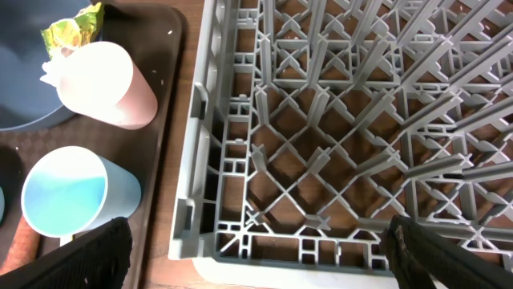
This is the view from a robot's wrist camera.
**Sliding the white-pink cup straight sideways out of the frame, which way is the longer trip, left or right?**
Right

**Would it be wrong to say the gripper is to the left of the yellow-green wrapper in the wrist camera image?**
Yes

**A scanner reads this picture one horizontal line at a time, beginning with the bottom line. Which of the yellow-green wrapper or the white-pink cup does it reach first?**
The white-pink cup

